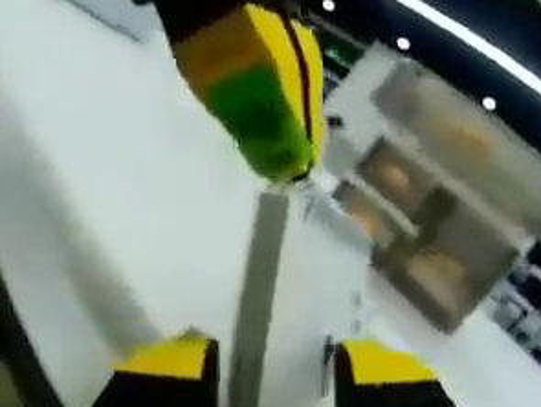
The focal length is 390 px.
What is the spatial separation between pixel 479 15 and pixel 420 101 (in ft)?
12.103

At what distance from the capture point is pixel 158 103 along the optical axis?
1.659 ft

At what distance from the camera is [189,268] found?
23.1 cm

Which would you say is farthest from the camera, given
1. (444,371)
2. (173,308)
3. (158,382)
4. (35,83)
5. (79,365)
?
(444,371)

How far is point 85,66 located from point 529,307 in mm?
3349

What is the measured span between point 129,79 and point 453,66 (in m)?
5.220

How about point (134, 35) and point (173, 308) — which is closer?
point (173, 308)

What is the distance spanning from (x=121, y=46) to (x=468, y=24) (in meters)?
3.876

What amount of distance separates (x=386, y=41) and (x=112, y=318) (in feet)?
19.282

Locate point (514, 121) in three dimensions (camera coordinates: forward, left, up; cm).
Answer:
(447.1, -333.2, 103.4)

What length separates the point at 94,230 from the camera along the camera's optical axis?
0.624ft

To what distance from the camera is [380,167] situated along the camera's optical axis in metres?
0.452

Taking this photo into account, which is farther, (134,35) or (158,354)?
(134,35)

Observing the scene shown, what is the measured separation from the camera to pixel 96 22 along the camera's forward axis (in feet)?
2.196

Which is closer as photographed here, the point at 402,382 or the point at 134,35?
the point at 402,382

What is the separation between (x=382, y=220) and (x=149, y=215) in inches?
11.45

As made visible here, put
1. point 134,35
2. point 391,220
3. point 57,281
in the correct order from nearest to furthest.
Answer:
point 57,281, point 391,220, point 134,35

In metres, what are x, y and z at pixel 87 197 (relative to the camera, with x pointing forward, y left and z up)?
(0.208, 0.106, 0.002)

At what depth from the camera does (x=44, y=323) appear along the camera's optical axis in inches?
4.76

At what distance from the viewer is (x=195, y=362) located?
9.2 cm

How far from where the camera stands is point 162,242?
0.231 m

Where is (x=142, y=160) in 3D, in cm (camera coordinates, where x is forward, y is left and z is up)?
(31.3, 10.8, 3.4)

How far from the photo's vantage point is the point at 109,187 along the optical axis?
0.237 meters
